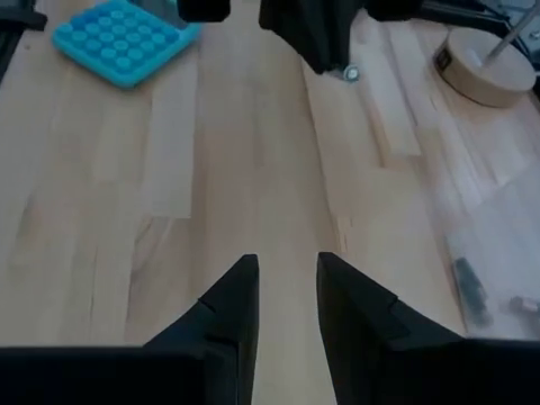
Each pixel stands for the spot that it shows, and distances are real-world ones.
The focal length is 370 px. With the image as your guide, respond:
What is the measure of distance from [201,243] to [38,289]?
0.128 m

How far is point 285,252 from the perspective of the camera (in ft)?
1.083

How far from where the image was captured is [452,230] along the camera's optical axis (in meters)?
0.397

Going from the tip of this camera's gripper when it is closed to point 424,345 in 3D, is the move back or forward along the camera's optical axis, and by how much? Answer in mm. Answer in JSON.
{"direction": "back", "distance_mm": 52}

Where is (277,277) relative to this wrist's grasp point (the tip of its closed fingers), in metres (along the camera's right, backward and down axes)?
(0.003, -0.206, 0.045)

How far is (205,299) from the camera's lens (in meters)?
0.074

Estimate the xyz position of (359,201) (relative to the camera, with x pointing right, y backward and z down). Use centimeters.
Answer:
(9.2, -38.4, 0.0)

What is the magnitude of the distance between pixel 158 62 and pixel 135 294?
0.255 metres

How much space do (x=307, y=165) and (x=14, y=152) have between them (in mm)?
280

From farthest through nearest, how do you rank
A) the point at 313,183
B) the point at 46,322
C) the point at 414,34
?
the point at 414,34
the point at 313,183
the point at 46,322

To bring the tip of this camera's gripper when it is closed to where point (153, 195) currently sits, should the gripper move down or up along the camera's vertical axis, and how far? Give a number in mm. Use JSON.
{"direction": "up", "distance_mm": 26}

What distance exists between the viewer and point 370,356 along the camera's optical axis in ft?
0.216

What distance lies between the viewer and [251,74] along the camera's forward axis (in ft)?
1.462

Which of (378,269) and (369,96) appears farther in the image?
(369,96)

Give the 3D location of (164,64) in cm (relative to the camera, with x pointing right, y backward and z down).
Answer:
(-12.2, -41.7, -16.0)

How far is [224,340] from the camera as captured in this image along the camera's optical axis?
5.9 cm

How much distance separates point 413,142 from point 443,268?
16.4 centimetres

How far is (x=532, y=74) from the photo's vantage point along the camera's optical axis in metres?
0.555

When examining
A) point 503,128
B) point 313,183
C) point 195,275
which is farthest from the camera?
point 503,128

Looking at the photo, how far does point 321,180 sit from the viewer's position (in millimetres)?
385

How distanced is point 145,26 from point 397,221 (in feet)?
1.144

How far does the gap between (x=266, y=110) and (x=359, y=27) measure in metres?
0.259

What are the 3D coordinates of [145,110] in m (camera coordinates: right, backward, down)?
(-0.130, -0.373, -0.095)

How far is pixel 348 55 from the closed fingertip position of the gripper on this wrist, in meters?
0.156

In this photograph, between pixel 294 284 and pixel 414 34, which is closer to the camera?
pixel 294 284

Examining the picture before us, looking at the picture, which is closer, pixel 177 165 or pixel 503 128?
pixel 177 165

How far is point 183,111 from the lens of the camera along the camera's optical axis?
386mm
